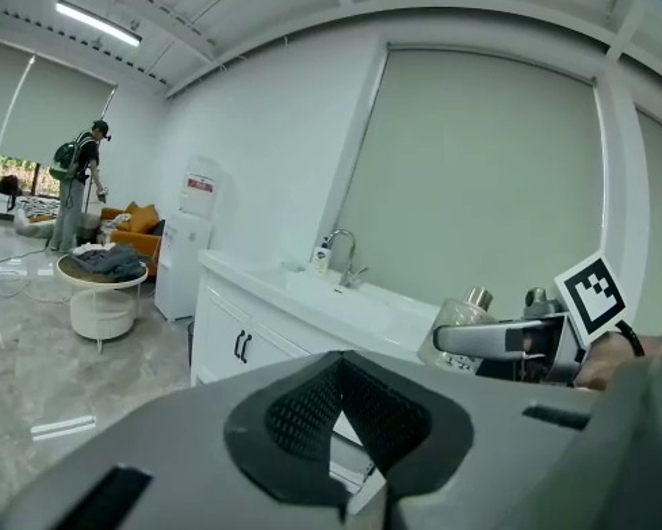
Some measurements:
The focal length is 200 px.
Input: Give the depth of the bottle located at (458, 312) relative to the camera. (Unit: cm)
Output: approx. 19.0 centimeters
Input: Which of pixel (293, 155) and pixel (418, 301) is the camera farther from?
Output: pixel (293, 155)
Input: What's the length of the vector from pixel (293, 155) to the bottle located at (458, 312) in cm?
Output: approx. 134.8 centimeters
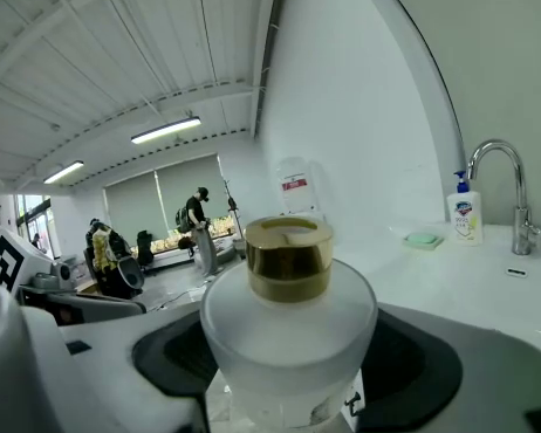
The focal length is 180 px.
Input: Give the depth of the green soap dish located at (424, 240) relative to the camera. (Unit: cm)
Output: approx. 42.8 centimeters
Input: Which of pixel (358, 83) and pixel (198, 111) is the camera farther from?
Output: pixel (198, 111)
Input: What's the length of the vector from the green soap dish located at (424, 240) to pixel (198, 111) in cm?
Output: approx. 360.7 centimeters
